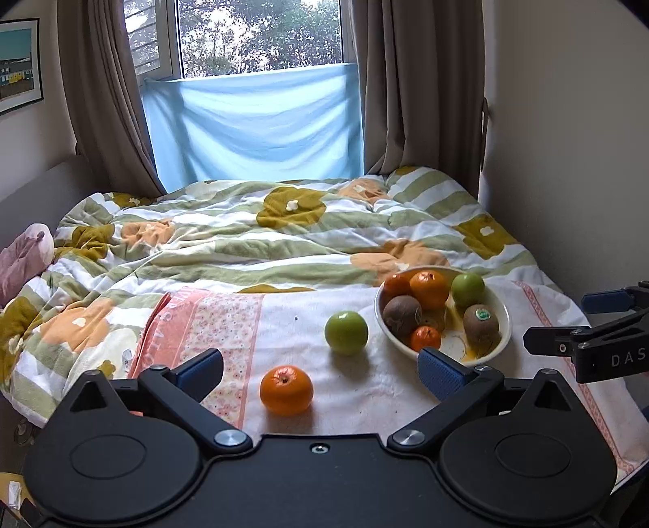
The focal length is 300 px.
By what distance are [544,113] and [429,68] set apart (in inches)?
21.21

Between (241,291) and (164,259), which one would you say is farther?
(164,259)

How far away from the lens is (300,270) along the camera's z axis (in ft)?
2.717

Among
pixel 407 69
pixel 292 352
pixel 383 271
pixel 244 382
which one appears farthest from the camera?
pixel 407 69

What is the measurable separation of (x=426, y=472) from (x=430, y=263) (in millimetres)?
818

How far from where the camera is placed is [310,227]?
98.8cm

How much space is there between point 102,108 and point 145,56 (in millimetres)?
392

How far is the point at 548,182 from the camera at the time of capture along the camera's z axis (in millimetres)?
857

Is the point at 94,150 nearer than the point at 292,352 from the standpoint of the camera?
No

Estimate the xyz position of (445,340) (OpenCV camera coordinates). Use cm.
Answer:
(17.2, 8.0, 38.7)

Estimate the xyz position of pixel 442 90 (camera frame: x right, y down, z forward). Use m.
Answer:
(0.578, -0.903, 1.137)

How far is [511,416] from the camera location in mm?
63

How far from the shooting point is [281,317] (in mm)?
451

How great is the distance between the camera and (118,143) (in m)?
1.198

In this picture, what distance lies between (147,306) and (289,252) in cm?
46.2

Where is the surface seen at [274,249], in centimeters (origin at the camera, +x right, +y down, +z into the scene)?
(-14.0, -10.1, 92.6)

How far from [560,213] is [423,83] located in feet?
2.580

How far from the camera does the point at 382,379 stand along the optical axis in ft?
1.159

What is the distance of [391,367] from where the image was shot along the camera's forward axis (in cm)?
36.6

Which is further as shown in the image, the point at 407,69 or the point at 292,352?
the point at 407,69

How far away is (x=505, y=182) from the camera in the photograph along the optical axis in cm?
115.2

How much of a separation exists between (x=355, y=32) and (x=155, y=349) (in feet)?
4.582

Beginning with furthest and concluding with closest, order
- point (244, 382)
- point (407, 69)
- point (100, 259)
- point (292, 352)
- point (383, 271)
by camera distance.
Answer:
1. point (407, 69)
2. point (100, 259)
3. point (383, 271)
4. point (292, 352)
5. point (244, 382)
